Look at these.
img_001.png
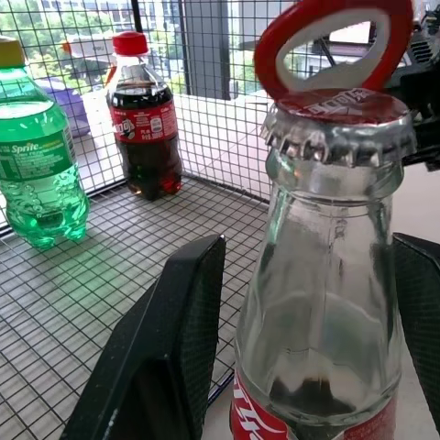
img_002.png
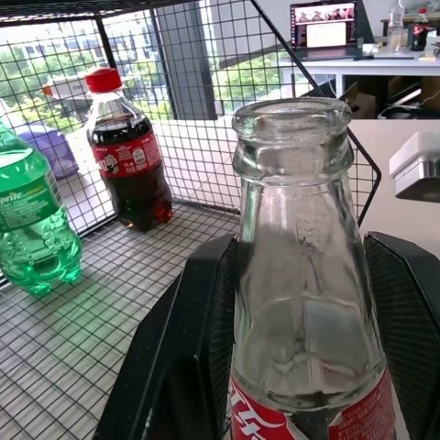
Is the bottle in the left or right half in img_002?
Right
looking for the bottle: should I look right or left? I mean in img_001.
Left
